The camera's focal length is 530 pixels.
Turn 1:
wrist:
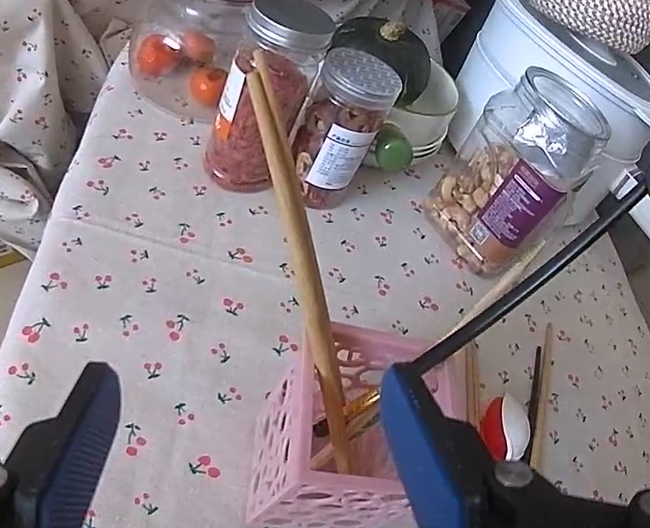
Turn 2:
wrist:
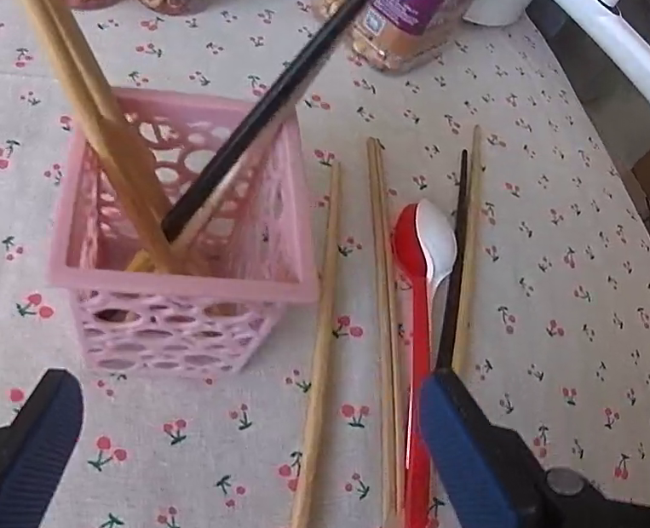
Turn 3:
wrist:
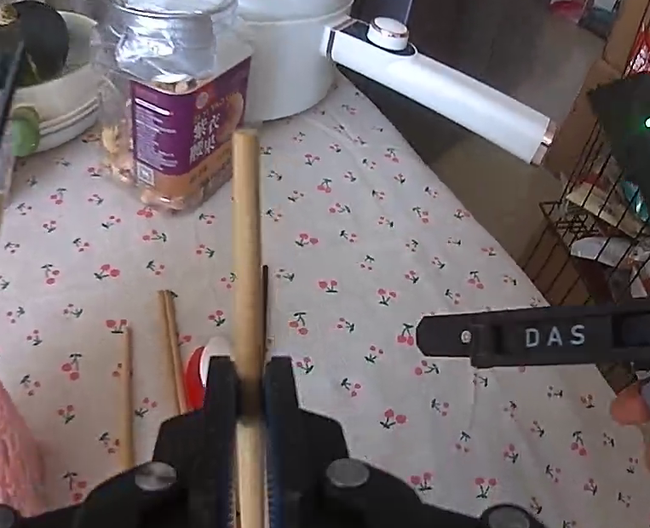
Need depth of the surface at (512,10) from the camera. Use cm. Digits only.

88.5

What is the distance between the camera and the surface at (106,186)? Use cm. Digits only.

39.2

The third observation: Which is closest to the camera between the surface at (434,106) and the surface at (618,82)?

surface at (618,82)

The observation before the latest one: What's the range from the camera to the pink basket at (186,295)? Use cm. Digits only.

13.8

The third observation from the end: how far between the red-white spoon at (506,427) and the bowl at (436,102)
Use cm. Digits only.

30.0

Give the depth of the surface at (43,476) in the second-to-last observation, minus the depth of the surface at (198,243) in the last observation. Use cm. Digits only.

-29.2

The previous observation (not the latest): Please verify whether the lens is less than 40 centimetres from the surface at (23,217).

Yes

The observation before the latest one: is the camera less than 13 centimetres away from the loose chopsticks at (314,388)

No

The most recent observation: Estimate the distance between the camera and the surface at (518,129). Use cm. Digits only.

39.0

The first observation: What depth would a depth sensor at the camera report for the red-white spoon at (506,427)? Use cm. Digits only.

33.7

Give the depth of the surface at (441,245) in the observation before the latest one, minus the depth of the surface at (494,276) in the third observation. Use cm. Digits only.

-12.4

